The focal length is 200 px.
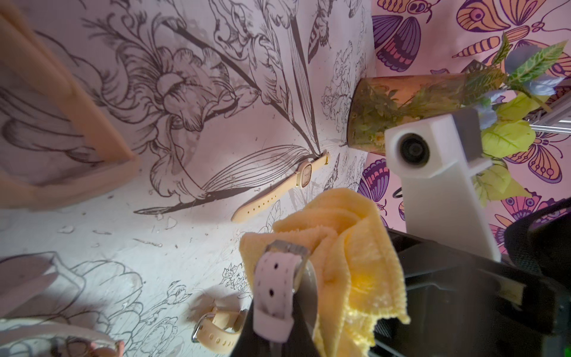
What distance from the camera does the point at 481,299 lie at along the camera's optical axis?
0.100 metres

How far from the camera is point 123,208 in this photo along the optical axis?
0.102 meters

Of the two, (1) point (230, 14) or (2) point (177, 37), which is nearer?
(2) point (177, 37)

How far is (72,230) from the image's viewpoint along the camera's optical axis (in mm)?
88

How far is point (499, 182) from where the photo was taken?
0.931 feet

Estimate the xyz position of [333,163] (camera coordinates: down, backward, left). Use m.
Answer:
(-0.021, -0.394, -0.113)

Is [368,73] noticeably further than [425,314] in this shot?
Yes

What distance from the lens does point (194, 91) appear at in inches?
4.73

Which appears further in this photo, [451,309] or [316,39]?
[316,39]

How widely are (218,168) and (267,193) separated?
0.250 ft

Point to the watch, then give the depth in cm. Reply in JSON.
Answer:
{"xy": [275, 294], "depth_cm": 6.6}

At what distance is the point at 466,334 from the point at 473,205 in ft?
0.202

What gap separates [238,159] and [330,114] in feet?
0.686

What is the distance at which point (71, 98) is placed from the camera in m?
0.078

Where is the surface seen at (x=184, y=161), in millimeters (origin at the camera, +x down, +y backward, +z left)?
(-8, -125, 57)

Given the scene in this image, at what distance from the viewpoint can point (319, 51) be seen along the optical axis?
24.0 cm

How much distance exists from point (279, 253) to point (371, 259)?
39 mm

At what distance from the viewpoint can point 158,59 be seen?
0.100m
